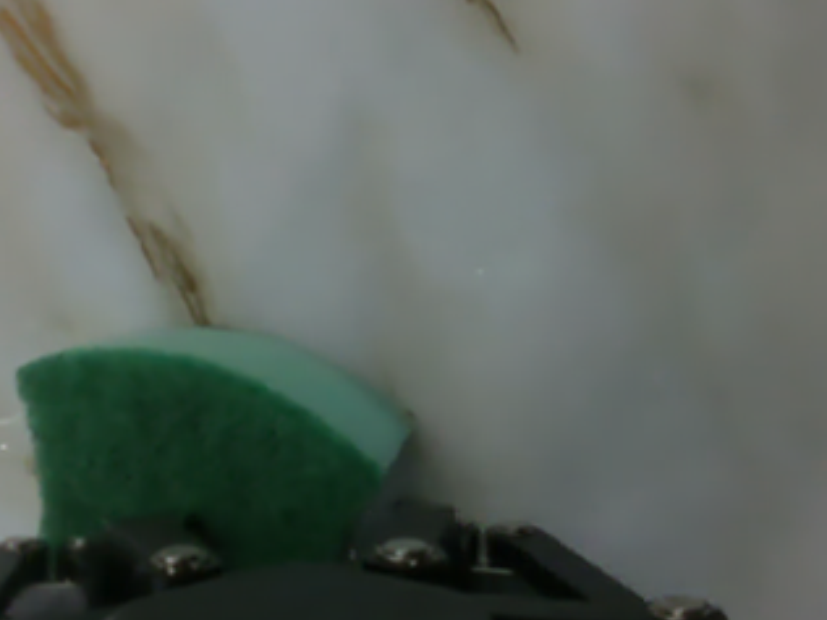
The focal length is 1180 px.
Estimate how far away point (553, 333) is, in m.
0.26
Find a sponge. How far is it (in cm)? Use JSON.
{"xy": [194, 419], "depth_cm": 20.2}
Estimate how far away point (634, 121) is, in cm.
25.5
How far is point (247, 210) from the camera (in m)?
0.26
